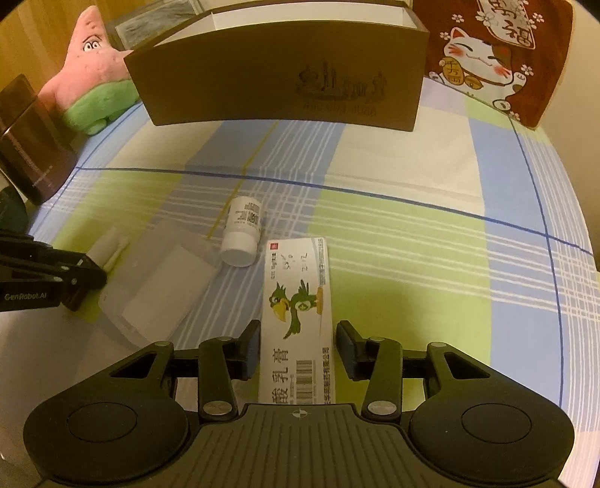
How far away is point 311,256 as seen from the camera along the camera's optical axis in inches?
6.05

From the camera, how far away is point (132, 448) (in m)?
0.038

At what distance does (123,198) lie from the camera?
262 millimetres

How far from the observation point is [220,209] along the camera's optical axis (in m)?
0.237

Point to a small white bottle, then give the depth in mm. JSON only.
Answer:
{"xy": [243, 234], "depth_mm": 190}

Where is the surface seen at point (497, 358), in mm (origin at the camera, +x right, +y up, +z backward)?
(135, -68, -148)

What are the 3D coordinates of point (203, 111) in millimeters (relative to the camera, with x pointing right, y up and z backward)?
(-120, 184, -300)

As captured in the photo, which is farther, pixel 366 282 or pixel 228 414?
pixel 366 282

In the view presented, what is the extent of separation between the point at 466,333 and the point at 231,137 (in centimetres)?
29.7

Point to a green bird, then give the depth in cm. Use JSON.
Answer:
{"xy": [296, 300], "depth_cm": 14.1}

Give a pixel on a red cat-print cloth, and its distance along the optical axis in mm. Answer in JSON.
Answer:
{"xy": [494, 56], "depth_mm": 234}

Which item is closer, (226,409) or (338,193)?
(226,409)

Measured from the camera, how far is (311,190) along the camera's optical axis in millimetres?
237

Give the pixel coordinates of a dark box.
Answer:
(33, 149)

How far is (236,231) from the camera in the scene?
18.9 cm

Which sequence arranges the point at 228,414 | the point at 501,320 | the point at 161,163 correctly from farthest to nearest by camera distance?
the point at 161,163
the point at 501,320
the point at 228,414

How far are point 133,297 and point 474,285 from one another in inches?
10.46

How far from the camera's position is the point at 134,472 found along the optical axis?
0.032m

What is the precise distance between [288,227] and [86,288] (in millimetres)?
190

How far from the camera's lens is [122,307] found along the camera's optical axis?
19.4cm

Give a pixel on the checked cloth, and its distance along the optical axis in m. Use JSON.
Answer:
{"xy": [412, 244], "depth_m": 0.201}

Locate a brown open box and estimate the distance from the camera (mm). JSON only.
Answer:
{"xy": [277, 75], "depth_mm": 242}

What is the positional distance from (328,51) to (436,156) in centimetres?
14.8
